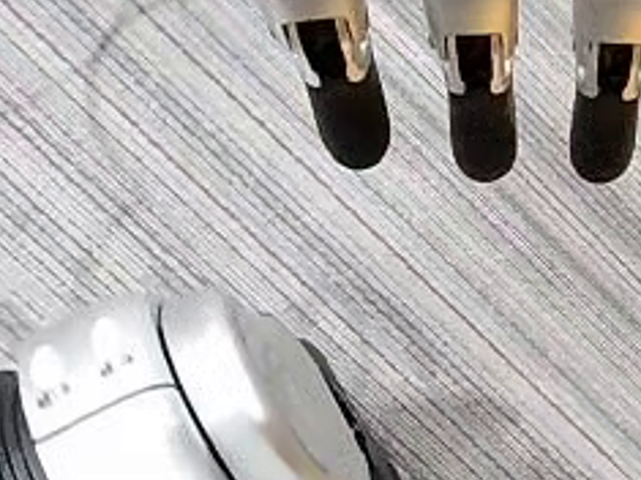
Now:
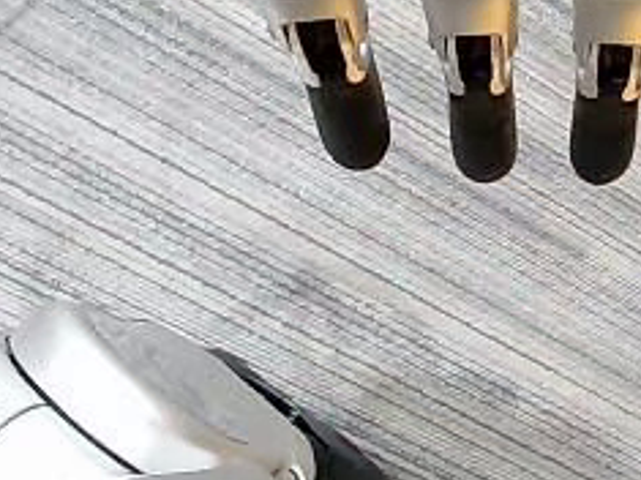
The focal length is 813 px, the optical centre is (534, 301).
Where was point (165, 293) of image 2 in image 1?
[264, 283]
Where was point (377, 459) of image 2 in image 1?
out of view
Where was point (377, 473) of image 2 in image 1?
out of view
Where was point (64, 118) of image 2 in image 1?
[219, 98]
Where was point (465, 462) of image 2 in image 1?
out of view
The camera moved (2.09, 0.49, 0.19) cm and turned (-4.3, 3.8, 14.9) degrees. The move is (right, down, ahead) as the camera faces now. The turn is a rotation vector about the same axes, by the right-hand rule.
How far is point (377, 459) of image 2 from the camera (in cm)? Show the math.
Same point in image 1: out of view, so can't triangulate
Depth ≈ 55.5 cm
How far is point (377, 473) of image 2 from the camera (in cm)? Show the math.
Same point in image 1: out of view, so can't triangulate
Depth ≈ 54.7 cm
